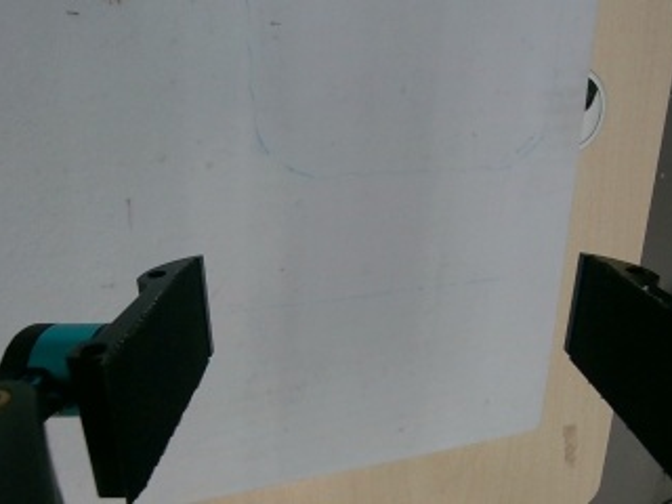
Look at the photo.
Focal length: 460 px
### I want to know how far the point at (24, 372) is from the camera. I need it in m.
0.069 meters.

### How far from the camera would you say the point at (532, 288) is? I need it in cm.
About 30.7 centimeters from the camera.

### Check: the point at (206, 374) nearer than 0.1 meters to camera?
No

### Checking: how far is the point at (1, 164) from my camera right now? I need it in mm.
I'd estimate 208 millimeters.

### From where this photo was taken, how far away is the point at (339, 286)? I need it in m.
About 0.268 meters.

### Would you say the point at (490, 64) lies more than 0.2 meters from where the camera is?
Yes

